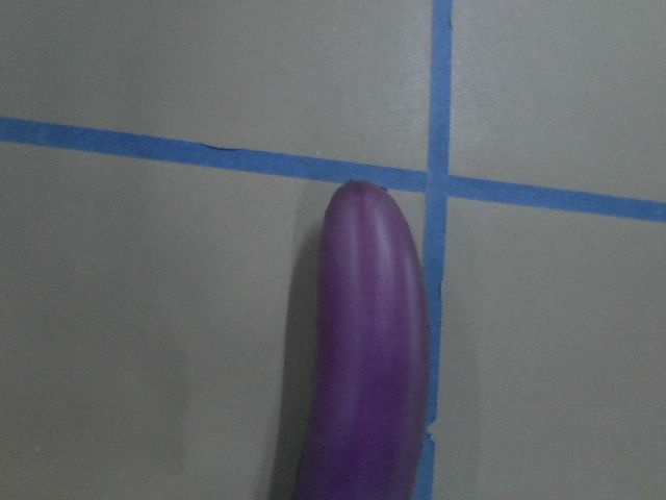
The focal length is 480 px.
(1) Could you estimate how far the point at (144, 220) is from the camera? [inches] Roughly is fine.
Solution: roughly 8 inches
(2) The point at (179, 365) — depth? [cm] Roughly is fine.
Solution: roughly 19 centimeters
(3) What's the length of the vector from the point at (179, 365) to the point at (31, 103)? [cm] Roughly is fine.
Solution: roughly 12 centimeters
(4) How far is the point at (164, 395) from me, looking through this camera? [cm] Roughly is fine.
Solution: roughly 18 centimeters
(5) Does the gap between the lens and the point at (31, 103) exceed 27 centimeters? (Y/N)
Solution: N
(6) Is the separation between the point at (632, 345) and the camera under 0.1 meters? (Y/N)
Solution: N
